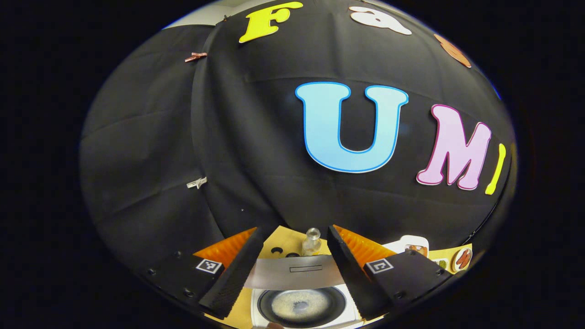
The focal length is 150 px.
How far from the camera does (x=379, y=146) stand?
0.36 metres

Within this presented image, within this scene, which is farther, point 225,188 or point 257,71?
point 225,188

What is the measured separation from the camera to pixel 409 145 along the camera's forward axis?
0.32 metres

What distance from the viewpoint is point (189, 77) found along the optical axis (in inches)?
15.73

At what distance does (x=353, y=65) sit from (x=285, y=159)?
403 mm

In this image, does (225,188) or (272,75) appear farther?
(225,188)

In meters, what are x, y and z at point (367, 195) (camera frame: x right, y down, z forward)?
(0.238, 0.101, 0.419)

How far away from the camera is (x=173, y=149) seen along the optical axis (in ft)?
1.51

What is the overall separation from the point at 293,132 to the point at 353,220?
1.332 ft

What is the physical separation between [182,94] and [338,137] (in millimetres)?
663

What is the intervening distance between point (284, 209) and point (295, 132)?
1.088 ft

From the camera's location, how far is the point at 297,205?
52.4 centimetres

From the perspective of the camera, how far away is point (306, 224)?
1.781ft

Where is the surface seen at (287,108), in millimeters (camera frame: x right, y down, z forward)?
(-19, -209, 418)

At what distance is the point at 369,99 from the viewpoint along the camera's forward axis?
0.32 metres

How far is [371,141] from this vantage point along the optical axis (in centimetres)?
36.5

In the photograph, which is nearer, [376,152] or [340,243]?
[340,243]

